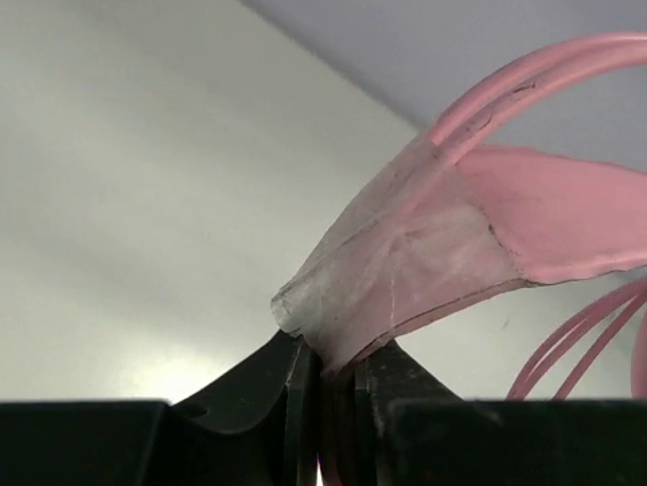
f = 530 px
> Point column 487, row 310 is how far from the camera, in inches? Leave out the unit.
23.4
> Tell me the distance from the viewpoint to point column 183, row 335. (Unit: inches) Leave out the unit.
16.0
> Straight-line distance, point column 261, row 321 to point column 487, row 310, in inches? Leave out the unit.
11.2
